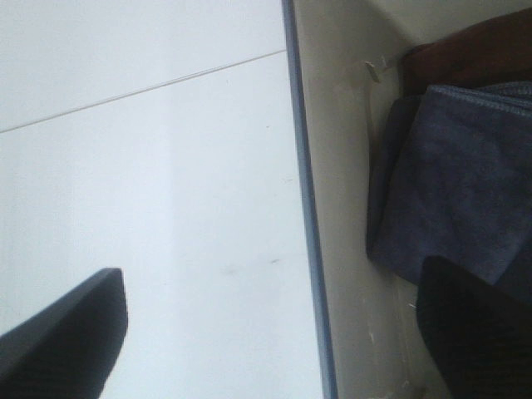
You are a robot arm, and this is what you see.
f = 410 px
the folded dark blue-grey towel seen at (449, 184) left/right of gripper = right
